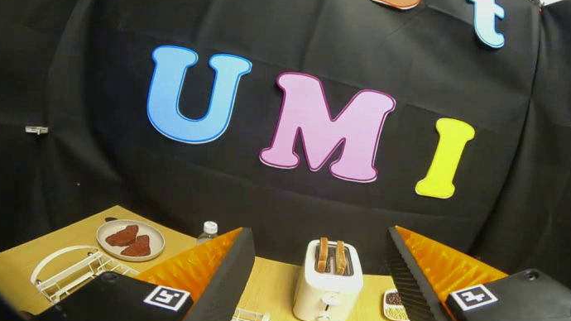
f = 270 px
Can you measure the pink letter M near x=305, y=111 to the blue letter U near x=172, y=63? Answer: about 430 millimeters
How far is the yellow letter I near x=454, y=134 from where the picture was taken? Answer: about 791 millimeters
